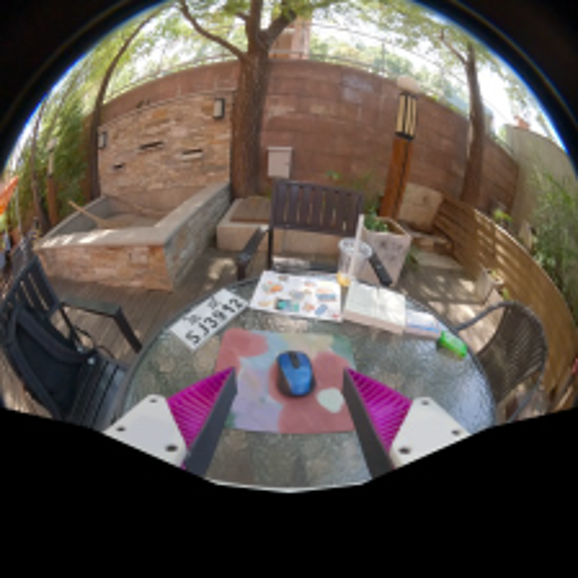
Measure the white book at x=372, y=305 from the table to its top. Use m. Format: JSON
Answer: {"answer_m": 0.026}
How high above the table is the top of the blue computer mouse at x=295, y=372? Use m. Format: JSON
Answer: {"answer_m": 0.034}
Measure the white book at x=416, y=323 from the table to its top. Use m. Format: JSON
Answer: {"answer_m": 0.017}
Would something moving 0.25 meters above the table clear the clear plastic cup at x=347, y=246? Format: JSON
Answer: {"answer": true}
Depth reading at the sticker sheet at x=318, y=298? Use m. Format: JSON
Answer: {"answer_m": 0.549}
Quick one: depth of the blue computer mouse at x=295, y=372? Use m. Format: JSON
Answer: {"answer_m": 0.344}
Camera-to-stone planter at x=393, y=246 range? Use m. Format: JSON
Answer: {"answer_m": 1.648}
